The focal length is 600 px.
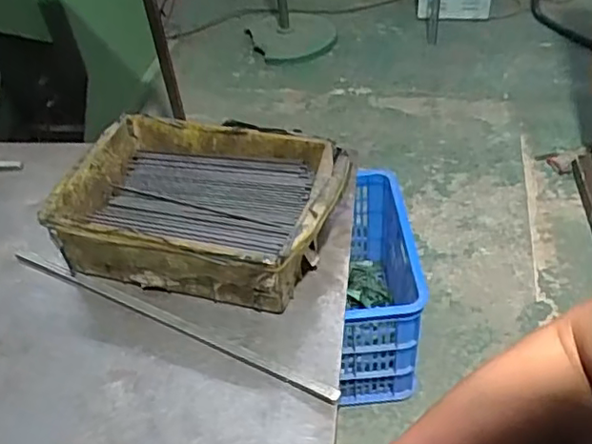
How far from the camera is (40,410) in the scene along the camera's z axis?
0.49 meters

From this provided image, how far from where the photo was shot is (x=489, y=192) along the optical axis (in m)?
1.67

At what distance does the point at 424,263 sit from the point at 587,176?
0.53 metres

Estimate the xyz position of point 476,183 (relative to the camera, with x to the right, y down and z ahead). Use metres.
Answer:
(0.518, -0.111, 1.723)

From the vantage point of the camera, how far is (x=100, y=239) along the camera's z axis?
1.762ft

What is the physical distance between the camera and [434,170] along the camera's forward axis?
1.79m

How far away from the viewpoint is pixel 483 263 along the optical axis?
149.7 centimetres

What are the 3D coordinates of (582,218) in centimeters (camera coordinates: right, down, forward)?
(74.7, -0.9, 155.6)

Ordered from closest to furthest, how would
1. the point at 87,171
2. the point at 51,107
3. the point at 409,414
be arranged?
the point at 87,171
the point at 409,414
the point at 51,107

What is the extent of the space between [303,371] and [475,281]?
104.9 cm

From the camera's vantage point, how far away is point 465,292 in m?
1.43

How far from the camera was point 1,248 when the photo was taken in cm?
63.7

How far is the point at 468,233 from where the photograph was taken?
157.6cm

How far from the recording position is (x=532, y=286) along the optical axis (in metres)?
1.41

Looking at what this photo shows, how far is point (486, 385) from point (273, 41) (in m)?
2.56

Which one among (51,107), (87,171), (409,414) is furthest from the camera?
(51,107)

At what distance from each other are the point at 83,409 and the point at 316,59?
6.721 ft

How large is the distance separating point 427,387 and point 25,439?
0.97 meters

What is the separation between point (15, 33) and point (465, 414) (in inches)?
78.02

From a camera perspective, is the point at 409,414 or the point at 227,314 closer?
the point at 227,314

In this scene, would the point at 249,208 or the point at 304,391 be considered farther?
the point at 249,208

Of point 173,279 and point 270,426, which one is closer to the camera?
point 270,426

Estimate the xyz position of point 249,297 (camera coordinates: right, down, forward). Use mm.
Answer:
(-42, 67, 536)
